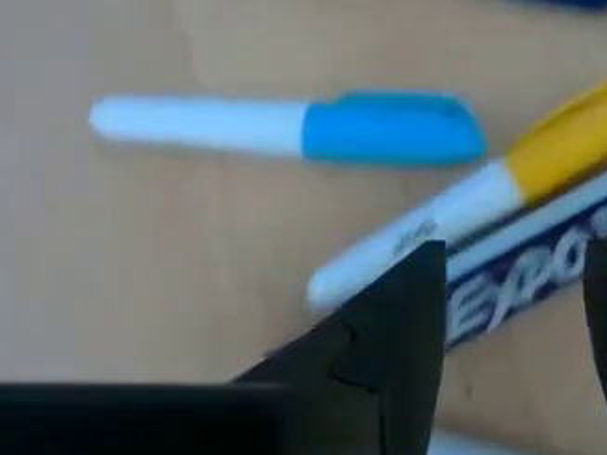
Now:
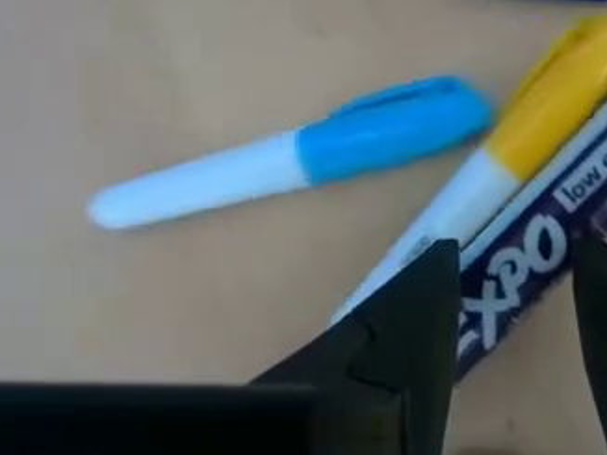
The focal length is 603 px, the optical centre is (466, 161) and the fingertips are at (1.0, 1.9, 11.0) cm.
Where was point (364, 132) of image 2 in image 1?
[366, 128]
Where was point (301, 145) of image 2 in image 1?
[306, 124]
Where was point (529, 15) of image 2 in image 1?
[525, 15]
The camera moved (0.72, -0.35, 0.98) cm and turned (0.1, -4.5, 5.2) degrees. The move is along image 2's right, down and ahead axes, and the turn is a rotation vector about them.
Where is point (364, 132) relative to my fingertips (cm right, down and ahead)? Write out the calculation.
Same point in image 1: (366, 128)
Lens distortion: small
Without the rotation = (366, 128) rotated by (-0.1, 4.5, -5.2) degrees = (412, 136)
Disparity in x = 412 - 364 = 48 px
Pixels from centre = 412 - 466 = -54 px
Depth = (focal length * move right - pixels from centre * move ahead) / disparity = (603 * 0.72 - (-54) * 0.98) / 48 = (434.16 - (-52.92)) / 48 = 487.08 / 48 = 10.1 cm
Right of the camera = (x - centre x) * depth / focal length = (364 - 466) * 10.1 / 603 = -1.7 cm
Down from the camera = (y - centre y) * depth / focal length = (132 - 161) * 10.1 / 603 = -0.5 cm
Offset = (right, down, depth) - fingertips = (-1.7, -0.5, 10.1) - (1.0, 1.9, 11.0) = (-2.7, -2.4, -0.9) cm
Between the fingers? no
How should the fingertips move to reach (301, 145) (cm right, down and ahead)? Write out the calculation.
Same point in image 1: (306, 124)
Lens distortion: small
Without the rotation = (306, 124) rotated by (-0.1, 4.5, -5.2) degrees = (353, 138)
Disparity in x = 353 - 301 = 52 px
Pixels from centre = 353 - 466 = -113 px
Depth = (focal length * move right - pixels from centre * move ahead) / disparity = (603 * 0.72 - (-113) * 0.98) / 52 = (434.16 - (-110.74)) / 52 = 544.9 / 52 = 10.5 cm
Right of the camera = (x - centre x) * depth / focal length = (301 - 466) * 10.5 / 603 = -2.9 cm
Down from the camera = (y - centre y) * depth / focal length = (145 - 161) * 10.5 / 603 = -0.3 cm
Offset = (right, down, depth) - fingertips = (-2.9, -0.3, 10.5) - (1.0, 1.9, 11.0) = (-3.9, -2.2, -0.5) cm
Between the fingers? no
